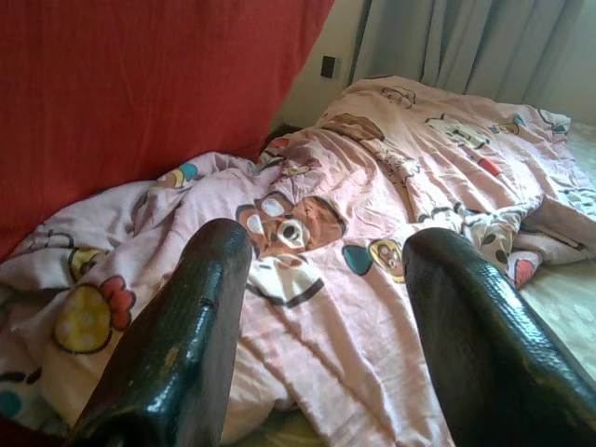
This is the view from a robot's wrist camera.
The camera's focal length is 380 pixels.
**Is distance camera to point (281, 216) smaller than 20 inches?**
Nope

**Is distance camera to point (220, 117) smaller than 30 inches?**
Yep

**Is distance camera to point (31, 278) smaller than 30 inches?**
Yep

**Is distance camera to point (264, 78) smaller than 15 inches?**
Nope

